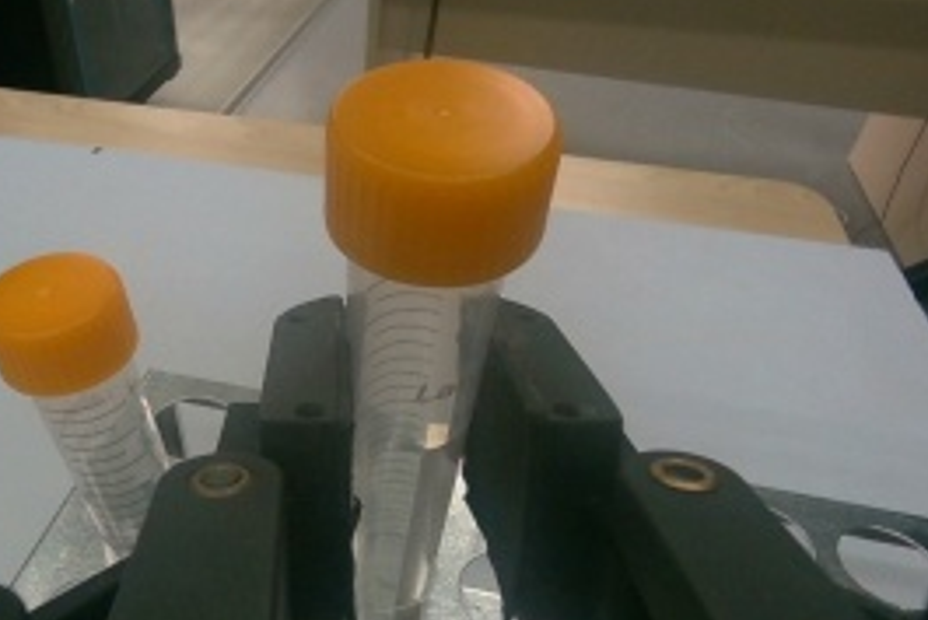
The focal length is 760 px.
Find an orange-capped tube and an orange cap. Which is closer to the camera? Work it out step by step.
Orange-capped tube: pixel (57, 324), depth ≈ 10.4 cm
Orange cap: pixel (442, 131), depth ≈ 6.2 cm
Comparison: 6.2 < 10.4
Closer to the camera: orange cap
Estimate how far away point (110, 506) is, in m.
0.13
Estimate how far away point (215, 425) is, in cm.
16.6
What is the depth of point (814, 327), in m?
0.32
